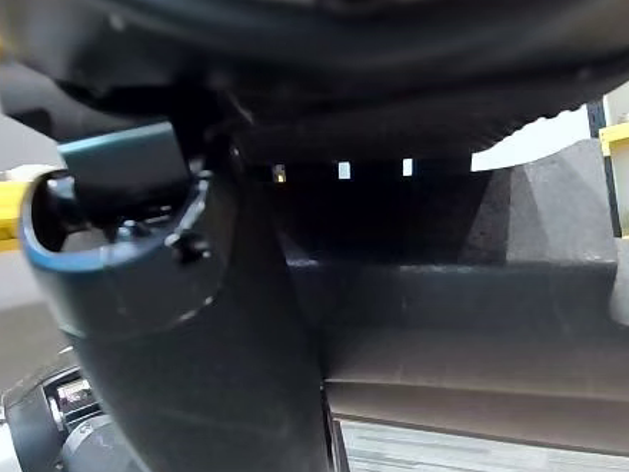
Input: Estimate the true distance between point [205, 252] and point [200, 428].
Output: 0.037 meters
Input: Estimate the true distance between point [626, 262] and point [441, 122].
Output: 0.052 meters
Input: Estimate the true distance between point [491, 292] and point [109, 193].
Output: 0.070 meters
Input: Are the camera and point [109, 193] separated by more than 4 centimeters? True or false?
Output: true
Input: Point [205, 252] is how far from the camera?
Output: 0.067 meters
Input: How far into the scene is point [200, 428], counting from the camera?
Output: 0.080 meters
